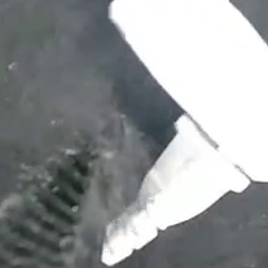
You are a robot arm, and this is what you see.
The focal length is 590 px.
In the actual world, the point at (70, 2) is how far from the plug @ (214, 66)?
[A] 3.9 cm [B] 1.1 cm [C] 2.0 cm
Answer: [A]
What distance is the point at (148, 17) from the camera at?
[A] 12.0 cm [B] 4.3 cm [C] 7.2 cm
Answer: [A]
Compared with the point at (172, 127), is the point at (76, 193) closer to the camera?
[A] No [B] Yes
Answer: [B]
Guess how far the point at (253, 98) is from the lens.
[A] 12.1 cm [B] 6.8 cm [C] 21.3 cm [D] 3.9 cm
Answer: [A]
Looking at this photo, would you say the point at (25, 162) is nearer to the camera than the plug @ (214, 66)?
[A] Yes [B] No
Answer: [B]
From the camera, how far is the point at (70, 2)?
[A] 6.2 cm [B] 64.0 cm [C] 29.4 cm [D] 13.5 cm
Answer: [D]
Depth to the point at (119, 87), please.
[A] 14.8 cm [B] 30.2 cm
Answer: [A]
